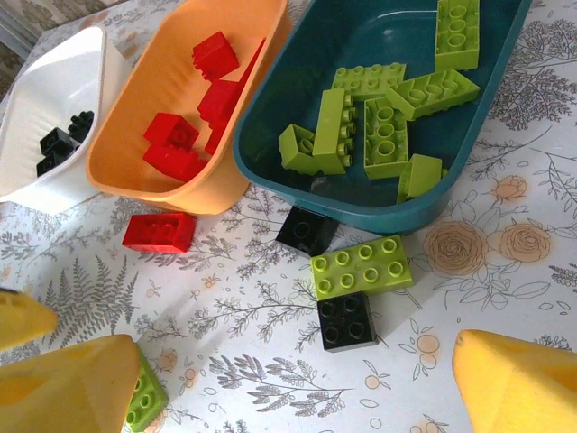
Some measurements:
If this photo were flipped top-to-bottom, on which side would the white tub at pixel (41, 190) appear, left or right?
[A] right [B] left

B

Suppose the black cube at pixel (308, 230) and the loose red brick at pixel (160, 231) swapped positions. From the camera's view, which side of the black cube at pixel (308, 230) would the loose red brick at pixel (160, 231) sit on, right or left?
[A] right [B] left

A

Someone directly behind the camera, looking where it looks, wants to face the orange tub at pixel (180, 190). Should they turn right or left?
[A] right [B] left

B

